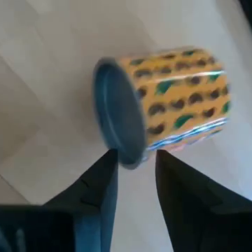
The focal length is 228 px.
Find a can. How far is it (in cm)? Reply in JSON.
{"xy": [171, 91], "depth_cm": 11.4}
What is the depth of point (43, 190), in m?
0.149
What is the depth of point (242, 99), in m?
0.227
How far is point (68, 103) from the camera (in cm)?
15.2
